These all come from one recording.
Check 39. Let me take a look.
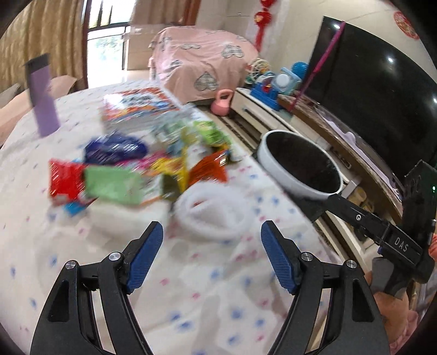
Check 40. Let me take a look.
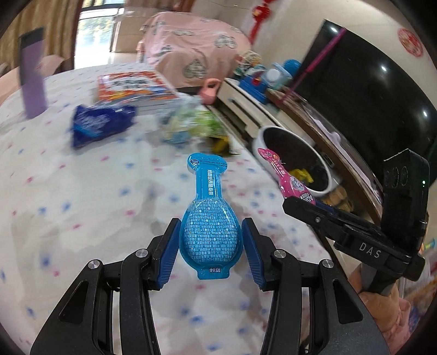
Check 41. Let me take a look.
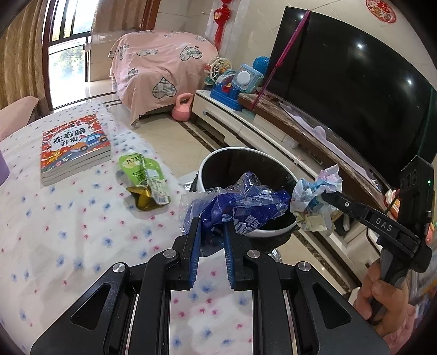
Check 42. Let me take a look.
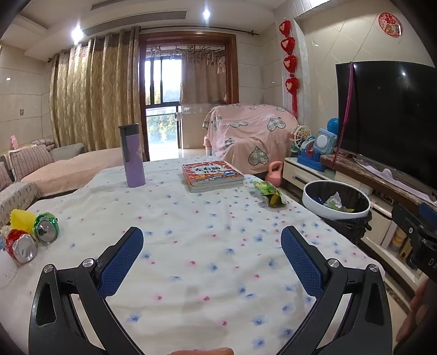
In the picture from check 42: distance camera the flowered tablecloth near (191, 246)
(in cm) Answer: Around 26.6 centimeters.
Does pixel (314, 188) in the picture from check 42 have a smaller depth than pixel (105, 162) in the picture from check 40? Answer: No.
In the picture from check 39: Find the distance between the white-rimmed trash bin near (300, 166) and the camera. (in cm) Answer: Around 40.1 centimeters.
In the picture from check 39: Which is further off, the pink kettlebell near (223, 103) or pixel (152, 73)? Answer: Pixel (152, 73).
